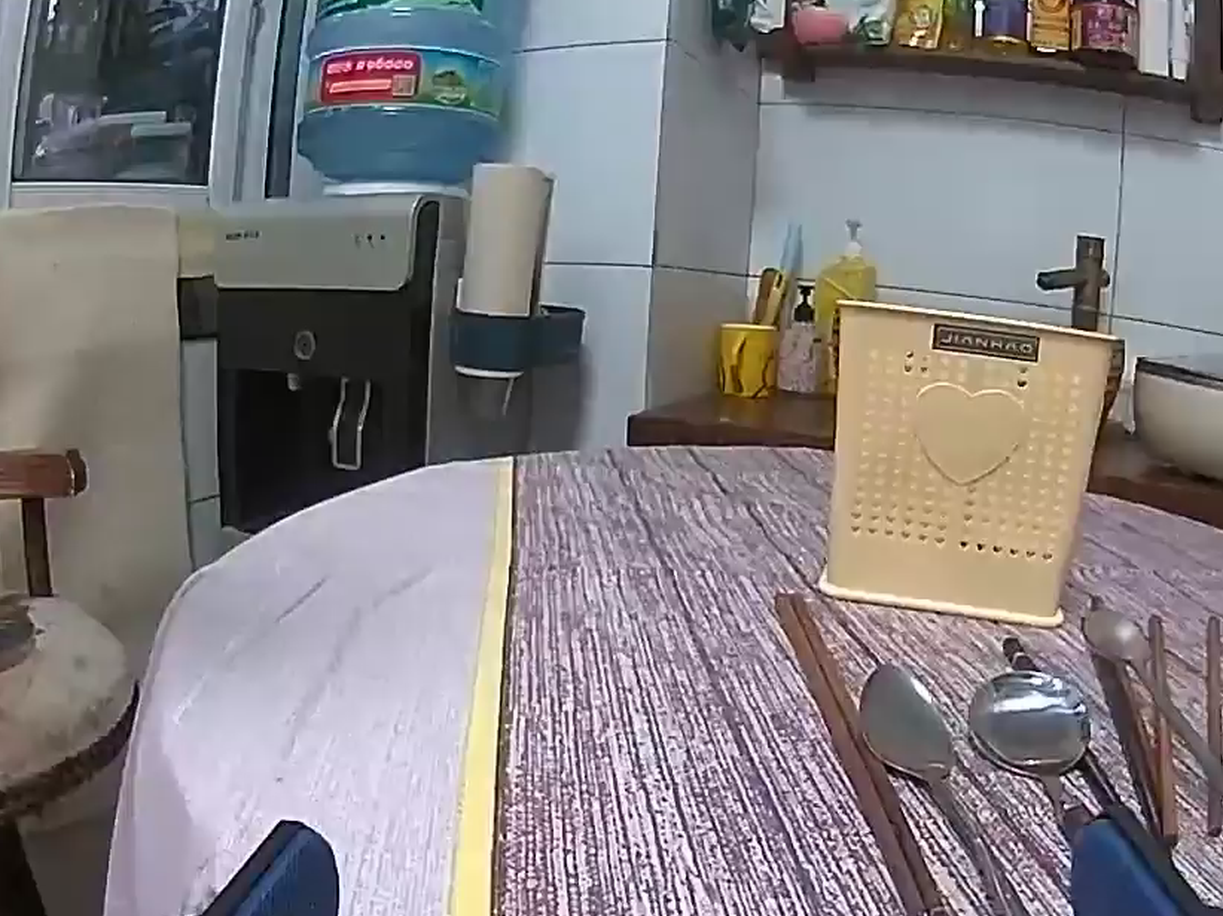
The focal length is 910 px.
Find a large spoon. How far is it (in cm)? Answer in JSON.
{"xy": [905, 729], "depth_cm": 30.7}
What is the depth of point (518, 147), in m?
1.104
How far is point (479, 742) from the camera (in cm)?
30.3
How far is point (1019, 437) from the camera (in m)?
0.431
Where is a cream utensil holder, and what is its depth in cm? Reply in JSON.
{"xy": [963, 420], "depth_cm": 43.6}
